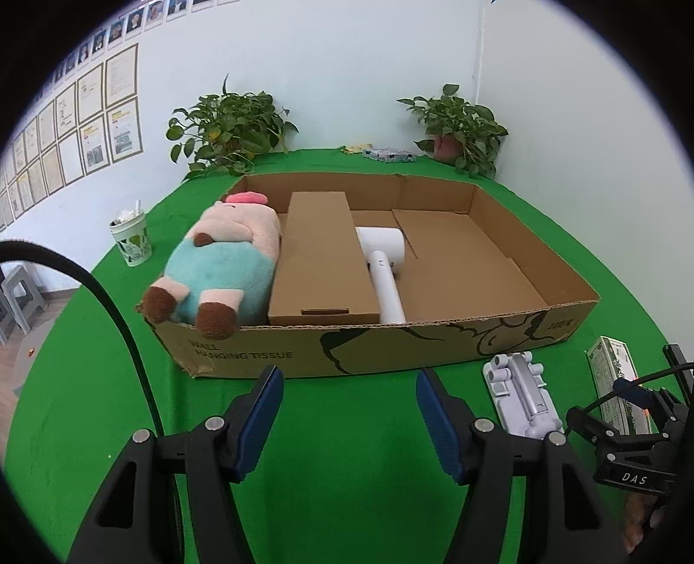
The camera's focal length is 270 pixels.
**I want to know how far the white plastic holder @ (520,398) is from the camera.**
Depth: 180 mm.

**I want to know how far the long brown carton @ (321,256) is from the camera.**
Depth: 227 mm.

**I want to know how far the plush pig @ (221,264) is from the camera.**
Depth: 171 mm.

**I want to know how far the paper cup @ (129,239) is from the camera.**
Depth: 298 mm.

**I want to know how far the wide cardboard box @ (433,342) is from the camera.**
Depth: 189 mm.

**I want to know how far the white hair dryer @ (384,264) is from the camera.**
Depth: 270 mm.

